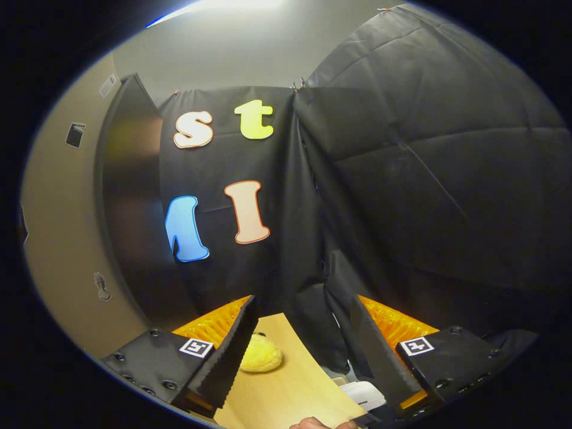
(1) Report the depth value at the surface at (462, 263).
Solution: 15.0 cm
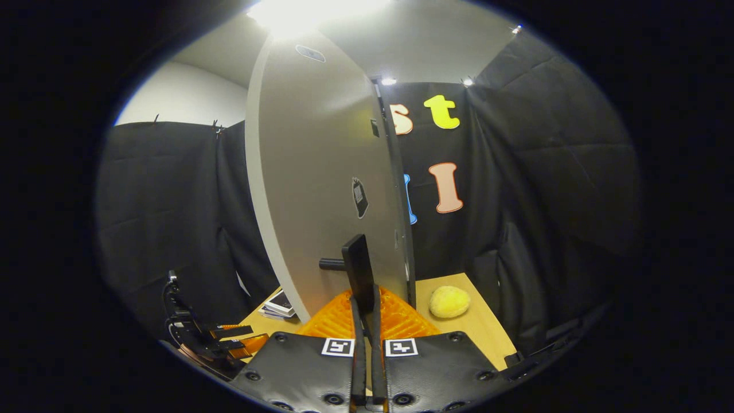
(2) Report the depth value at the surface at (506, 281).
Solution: 44.3 cm
